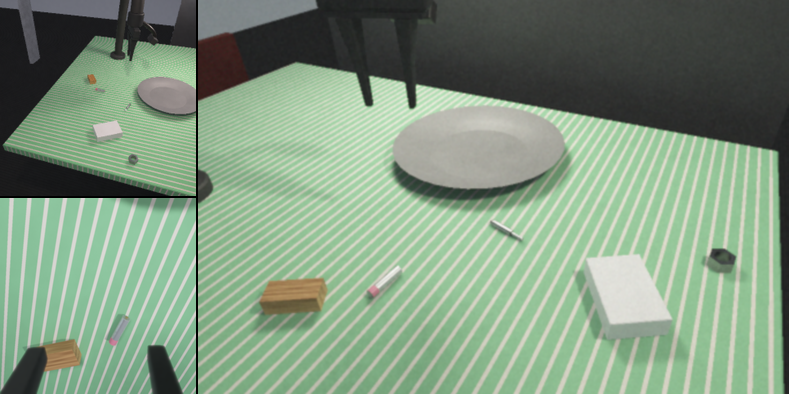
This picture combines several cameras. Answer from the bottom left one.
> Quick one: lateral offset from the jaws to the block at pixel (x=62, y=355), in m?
Close to 0.060 m to the left.
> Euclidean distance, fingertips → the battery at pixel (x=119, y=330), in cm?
Around 18.4 cm, I'd say.
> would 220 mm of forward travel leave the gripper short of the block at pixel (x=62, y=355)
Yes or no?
no
